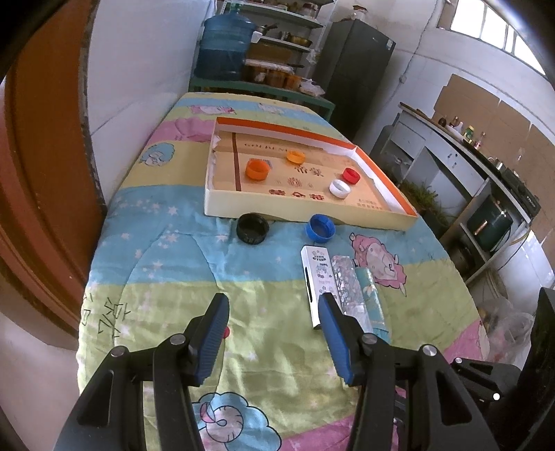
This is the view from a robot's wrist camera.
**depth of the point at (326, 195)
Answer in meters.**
Its depth is about 0.285 m.

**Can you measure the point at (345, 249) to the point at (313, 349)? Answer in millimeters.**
Straight line: 119 mm.

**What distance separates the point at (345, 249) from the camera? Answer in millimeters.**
227 mm or so.

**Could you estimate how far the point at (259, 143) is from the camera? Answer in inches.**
13.6 in, roughly.

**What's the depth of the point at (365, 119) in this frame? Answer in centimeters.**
Roughly 201.1 cm.

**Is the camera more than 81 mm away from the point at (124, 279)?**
yep

